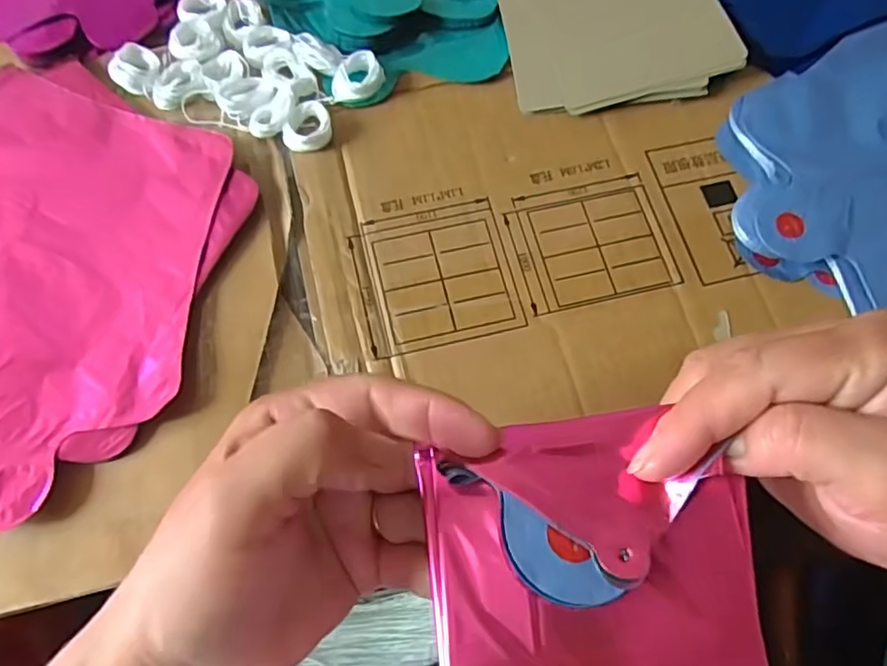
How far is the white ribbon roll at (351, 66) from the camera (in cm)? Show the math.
Edge pixels: (331, 79), (385, 79)
Actual size ≈ 3.2 cm
Size in pixels = 385 - 331 = 54 px
Focal length ≈ 620 px
Depth = focal length × actual size / size in pixels = 620 × 3.2 / 54 = 36.7 cm
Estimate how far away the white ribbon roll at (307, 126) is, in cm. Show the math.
Edge pixels: (307, 100), (307, 152)
Actual size ≈ 3.0 cm
Size in pixels = 152 - 100 = 52 px
Depth = focal length × actual size / size in pixels = 620 × 3.0 / 52 = 35.8 cm
